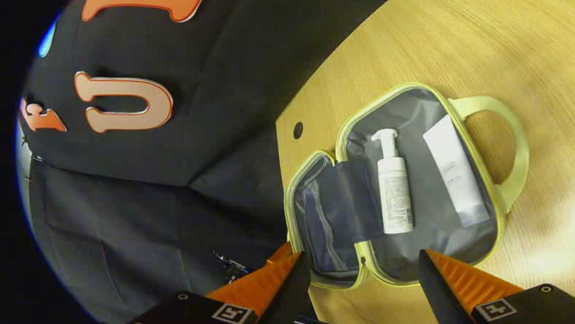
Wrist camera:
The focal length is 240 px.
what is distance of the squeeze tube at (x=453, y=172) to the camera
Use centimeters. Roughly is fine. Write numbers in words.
Twenty-three centimetres.

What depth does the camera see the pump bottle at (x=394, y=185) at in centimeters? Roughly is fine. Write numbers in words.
Thirty-two centimetres.

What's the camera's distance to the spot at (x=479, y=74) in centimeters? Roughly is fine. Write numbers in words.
Twenty-three centimetres.

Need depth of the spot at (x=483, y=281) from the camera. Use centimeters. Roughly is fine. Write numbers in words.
Seven centimetres.

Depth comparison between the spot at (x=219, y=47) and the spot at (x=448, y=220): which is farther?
The spot at (x=219, y=47).

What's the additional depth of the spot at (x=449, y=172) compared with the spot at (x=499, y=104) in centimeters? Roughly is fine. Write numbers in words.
Six centimetres.

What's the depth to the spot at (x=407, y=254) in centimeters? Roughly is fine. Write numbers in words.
Thirty-one centimetres.

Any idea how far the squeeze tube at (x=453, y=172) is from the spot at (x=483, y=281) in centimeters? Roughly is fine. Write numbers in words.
Twenty centimetres.

